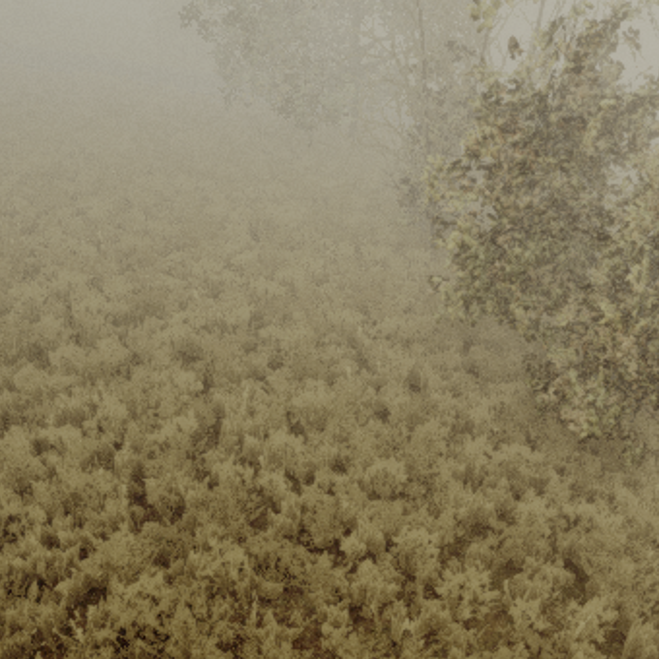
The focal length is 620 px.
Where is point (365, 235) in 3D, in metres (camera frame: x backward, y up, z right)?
(-15.04, 2.18, 0.91)

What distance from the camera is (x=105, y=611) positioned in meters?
5.48

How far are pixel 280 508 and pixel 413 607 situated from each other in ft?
6.60

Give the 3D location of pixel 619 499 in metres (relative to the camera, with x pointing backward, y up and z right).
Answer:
(-6.85, -1.99, 3.39)

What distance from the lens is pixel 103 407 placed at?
27.5ft

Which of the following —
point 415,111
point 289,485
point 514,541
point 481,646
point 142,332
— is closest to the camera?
point 481,646

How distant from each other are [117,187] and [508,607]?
1424cm

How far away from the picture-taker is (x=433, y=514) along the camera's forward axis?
23.3 feet

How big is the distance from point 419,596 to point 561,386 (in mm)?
3706

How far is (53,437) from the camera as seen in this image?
7.55 m

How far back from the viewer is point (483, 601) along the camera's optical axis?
605cm

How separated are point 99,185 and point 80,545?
41.3ft

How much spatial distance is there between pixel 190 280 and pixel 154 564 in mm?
7014

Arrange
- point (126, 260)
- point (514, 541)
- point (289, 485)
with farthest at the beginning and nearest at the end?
point (126, 260) > point (289, 485) > point (514, 541)

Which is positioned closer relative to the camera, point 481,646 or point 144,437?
point 481,646

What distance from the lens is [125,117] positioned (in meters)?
25.3

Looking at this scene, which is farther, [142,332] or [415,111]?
[415,111]

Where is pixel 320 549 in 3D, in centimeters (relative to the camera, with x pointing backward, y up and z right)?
(-662, -242, -8)

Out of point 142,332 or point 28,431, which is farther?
point 142,332

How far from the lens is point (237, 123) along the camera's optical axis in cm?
2511

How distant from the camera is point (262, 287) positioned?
1140cm

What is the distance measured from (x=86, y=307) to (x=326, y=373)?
4371 mm
